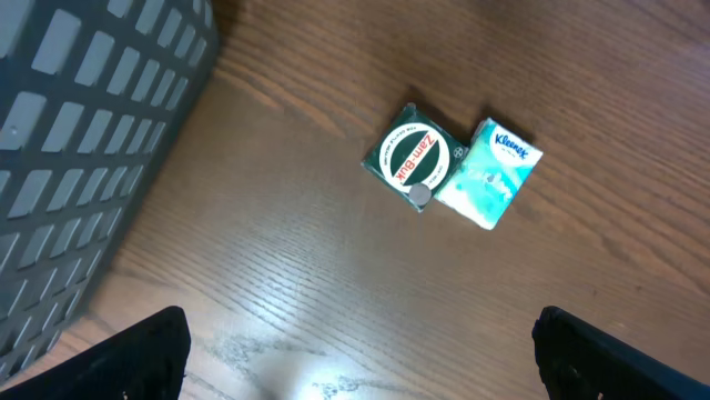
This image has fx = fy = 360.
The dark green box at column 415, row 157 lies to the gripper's right.
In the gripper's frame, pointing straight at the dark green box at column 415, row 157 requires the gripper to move down.
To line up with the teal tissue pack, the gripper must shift right.
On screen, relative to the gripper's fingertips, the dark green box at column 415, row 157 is higher.
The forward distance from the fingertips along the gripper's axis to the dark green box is 20.0 centimetres.
